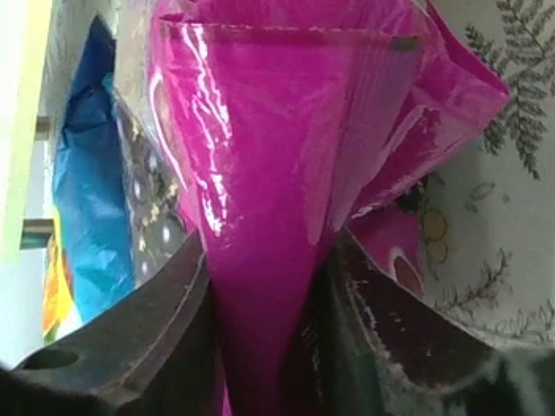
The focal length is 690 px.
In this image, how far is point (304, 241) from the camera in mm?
103

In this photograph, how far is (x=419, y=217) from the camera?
211 millimetres

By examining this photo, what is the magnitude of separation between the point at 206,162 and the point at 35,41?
38.3cm

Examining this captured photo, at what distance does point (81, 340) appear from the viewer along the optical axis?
0.083m

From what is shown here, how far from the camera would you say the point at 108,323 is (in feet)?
0.293

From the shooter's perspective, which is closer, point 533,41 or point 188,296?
point 188,296

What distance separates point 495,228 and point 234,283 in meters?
0.103

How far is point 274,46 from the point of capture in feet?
0.314

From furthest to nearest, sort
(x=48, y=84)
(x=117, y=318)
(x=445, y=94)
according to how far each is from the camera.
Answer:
(x=48, y=84)
(x=445, y=94)
(x=117, y=318)

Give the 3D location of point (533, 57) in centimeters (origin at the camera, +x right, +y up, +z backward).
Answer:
(6.5, 3.8, -17.0)

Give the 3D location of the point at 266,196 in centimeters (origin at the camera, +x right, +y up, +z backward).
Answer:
(-0.2, 0.2, -10.1)

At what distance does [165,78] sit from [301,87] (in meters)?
0.024

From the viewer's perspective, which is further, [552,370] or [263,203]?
[263,203]

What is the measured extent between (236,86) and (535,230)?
106mm

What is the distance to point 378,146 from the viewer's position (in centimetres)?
10.8

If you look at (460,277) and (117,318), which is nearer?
(117,318)

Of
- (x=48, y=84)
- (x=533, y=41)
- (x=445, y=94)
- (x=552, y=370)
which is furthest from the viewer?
(x=48, y=84)

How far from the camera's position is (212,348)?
9.5 centimetres

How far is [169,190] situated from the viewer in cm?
15.8

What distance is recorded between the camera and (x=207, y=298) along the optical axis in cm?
10.2

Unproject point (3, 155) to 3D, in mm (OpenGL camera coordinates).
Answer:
(-209, 40, -519)

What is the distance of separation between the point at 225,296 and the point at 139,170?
0.073 meters

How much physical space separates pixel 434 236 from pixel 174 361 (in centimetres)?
14.3
